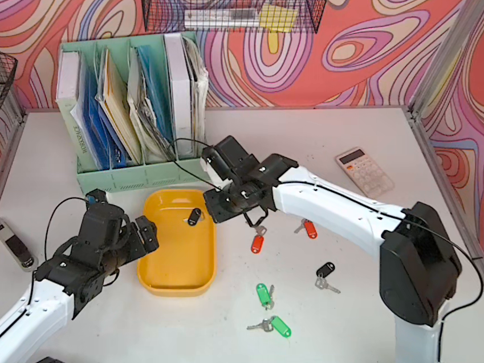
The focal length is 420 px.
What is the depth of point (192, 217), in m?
0.994
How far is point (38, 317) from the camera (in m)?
0.520
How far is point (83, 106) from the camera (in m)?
0.914
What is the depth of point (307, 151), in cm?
111.3
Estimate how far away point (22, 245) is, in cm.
89.6
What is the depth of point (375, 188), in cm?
104.5
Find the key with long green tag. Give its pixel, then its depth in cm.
(265, 295), 88.7 cm
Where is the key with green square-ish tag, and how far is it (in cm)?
(275, 323), 84.8 cm
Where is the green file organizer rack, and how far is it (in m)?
(133, 108), 0.926 m
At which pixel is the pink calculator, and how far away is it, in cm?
(359, 163), 108.8 cm
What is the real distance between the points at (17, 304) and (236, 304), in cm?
48.5
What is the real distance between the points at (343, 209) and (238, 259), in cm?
42.4
